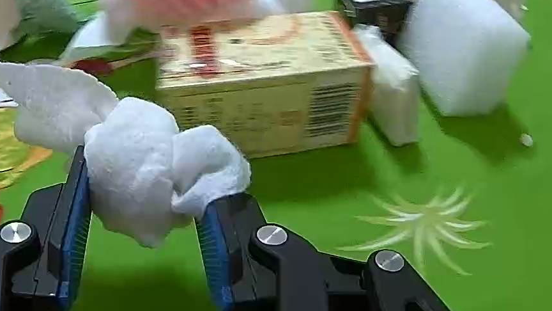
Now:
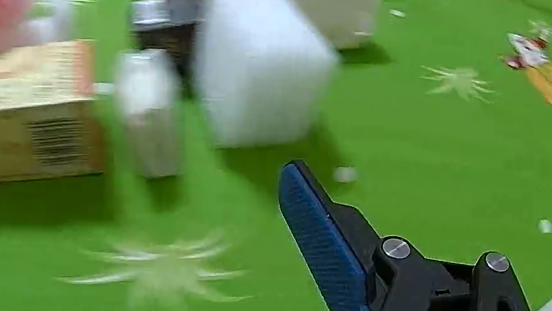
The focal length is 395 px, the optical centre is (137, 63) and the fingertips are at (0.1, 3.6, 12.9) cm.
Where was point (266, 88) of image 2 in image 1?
[483, 63]
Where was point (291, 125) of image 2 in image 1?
[492, 97]
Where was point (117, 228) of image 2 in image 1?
[381, 192]
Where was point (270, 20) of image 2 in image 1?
[480, 3]
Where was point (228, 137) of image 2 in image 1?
[452, 106]
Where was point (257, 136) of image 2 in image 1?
[471, 106]
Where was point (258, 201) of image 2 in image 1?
[478, 163]
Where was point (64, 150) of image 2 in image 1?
[334, 119]
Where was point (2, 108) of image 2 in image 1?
[293, 73]
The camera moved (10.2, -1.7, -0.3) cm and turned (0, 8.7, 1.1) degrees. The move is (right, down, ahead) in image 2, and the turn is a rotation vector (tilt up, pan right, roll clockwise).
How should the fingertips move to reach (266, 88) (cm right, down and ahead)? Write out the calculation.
In image 1: (483, 63)
Lens distortion: too large to triangulate
Depth ≈ 17.6 cm
Right of the camera ≈ 5.9 cm
Down from the camera ≈ 1.1 cm
Offset = (right, down, depth) − fingertips = (5.9, 1.1, 17.6) − (0.1, 3.6, 12.9) = (5.8, -2.5, 4.7) cm
Would closing now pinch that exact spot? no
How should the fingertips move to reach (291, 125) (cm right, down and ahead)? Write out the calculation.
In image 1: (492, 97)
Lens distortion: too large to triangulate
Depth ≈ 19.0 cm
Right of the camera ≈ 7.9 cm
Down from the camera ≈ 3.2 cm
Offset = (right, down, depth) − fingertips = (7.9, 3.2, 19.0) − (0.1, 3.6, 12.9) = (7.8, -0.4, 6.1) cm
Would closing now pinch that exact spot? no
